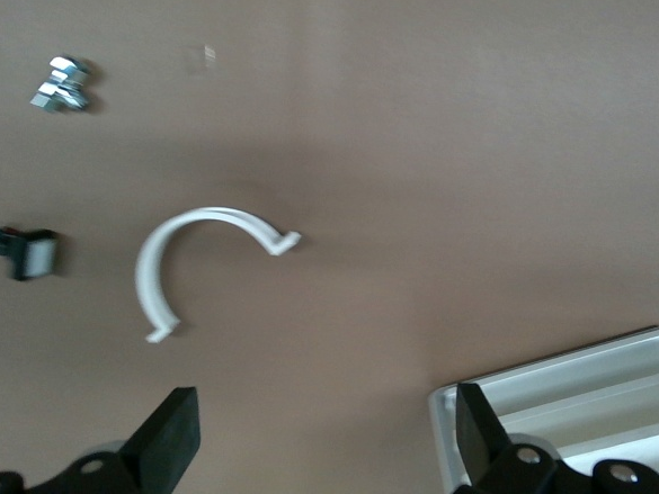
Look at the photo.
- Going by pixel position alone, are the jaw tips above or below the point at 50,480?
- In the photo, the jaw tips are above the point at 50,480.
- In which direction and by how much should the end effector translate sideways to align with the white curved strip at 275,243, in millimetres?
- Estimate: 73 millimetres to the left.
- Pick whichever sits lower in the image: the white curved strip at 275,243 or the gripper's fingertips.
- In the image, the gripper's fingertips appear lower than the white curved strip at 275,243.
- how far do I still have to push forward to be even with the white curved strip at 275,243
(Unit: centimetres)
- 28.2 centimetres in the pointing direction.
